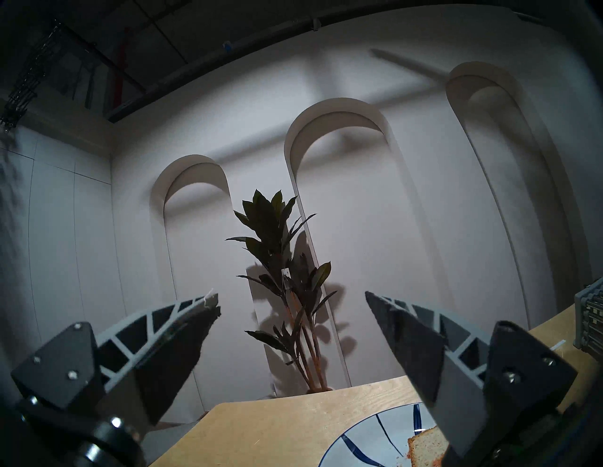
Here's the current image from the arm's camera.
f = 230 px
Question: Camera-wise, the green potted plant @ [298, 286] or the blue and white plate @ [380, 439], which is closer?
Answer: blue and white plate

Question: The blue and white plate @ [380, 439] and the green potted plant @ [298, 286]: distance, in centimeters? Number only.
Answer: 120.8

